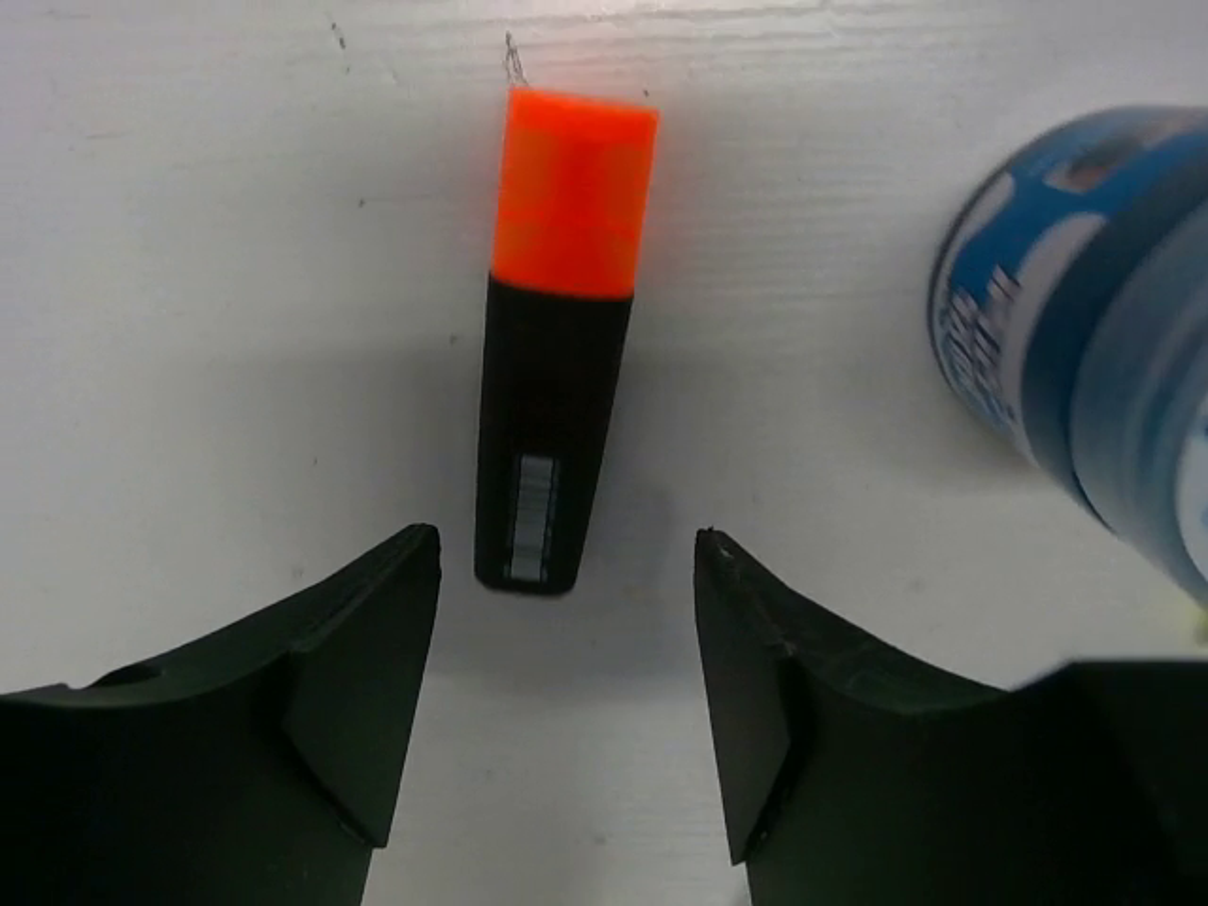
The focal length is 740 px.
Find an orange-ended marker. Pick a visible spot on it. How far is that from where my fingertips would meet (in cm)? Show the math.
Where the fingertips would meet: at (563, 543), depth ≈ 14.9 cm
Orange-ended marker: at (576, 151), depth ≈ 11.5 cm
Ahead = object depth - fingertip depth = 11.5 - 14.9 = -3.4 cm
Right of the fingertips ≈ 0.3 cm
Down from the fingertips ≈ -6.5 cm
Straight-line distance = sqrt(ahead^2 + right^2 + down^2) = sqrt((-3.4)^2 + 0.3^2 + (-6.5)^2) = 7.3 cm
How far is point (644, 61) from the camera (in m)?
0.127
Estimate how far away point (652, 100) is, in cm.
13.0
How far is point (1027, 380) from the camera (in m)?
0.112
